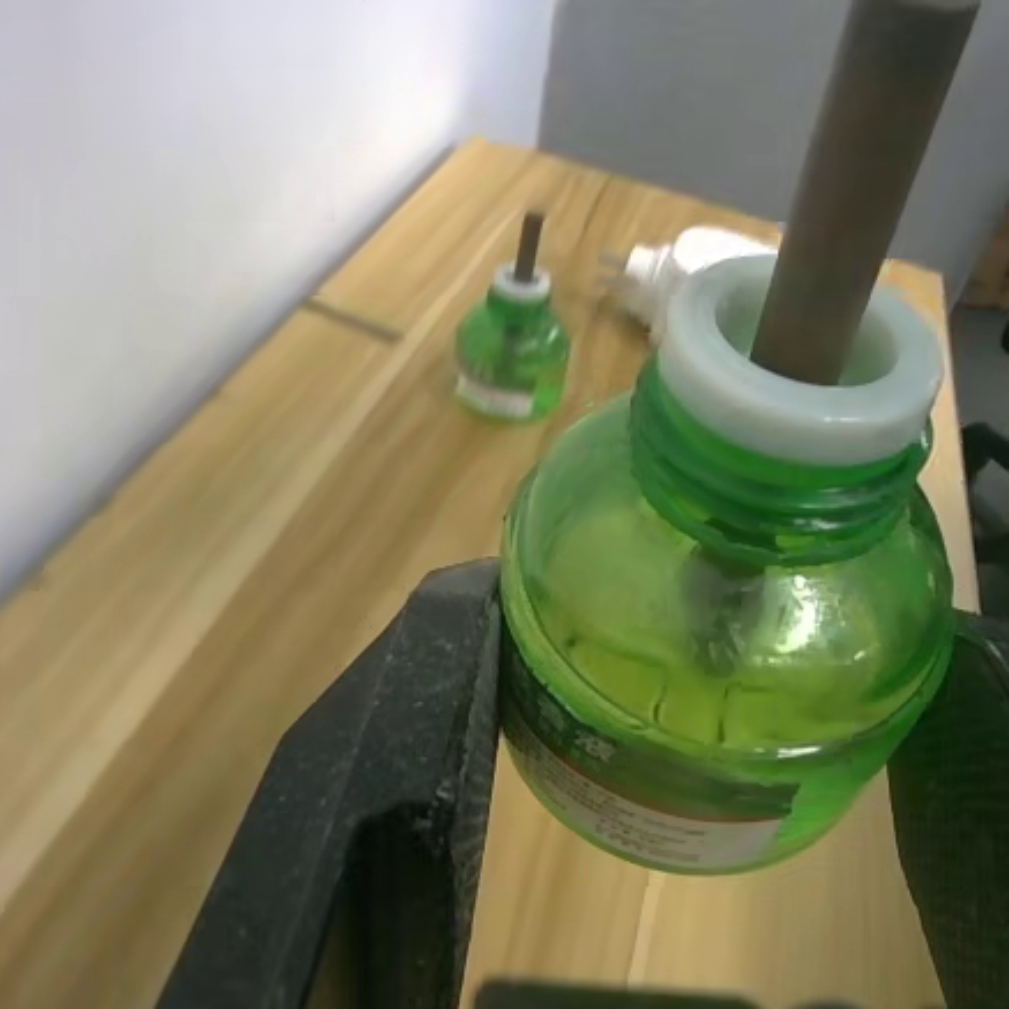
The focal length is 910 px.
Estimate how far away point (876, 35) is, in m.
0.059
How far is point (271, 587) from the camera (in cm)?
29.5
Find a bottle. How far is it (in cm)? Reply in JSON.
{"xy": [730, 583], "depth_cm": 7.4}
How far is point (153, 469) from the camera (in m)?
0.321
